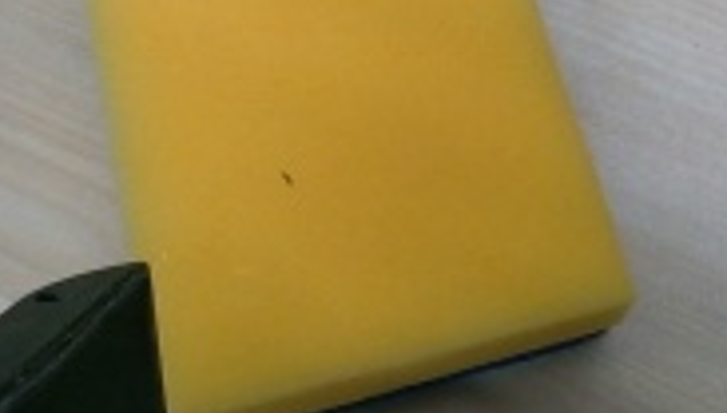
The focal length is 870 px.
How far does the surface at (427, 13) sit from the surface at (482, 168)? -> Around 2.8 cm, point to point.
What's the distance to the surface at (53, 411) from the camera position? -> Somewhere near 7.4 cm.
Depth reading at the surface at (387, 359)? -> Around 12.5 cm.
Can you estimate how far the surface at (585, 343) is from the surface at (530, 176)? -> Approximately 3.7 cm.
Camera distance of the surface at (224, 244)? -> It's about 13.4 cm away.
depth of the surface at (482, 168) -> Around 13.0 cm.
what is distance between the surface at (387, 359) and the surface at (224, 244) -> Looks like 3.1 cm.
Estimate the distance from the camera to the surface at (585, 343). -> 14.8 cm from the camera.
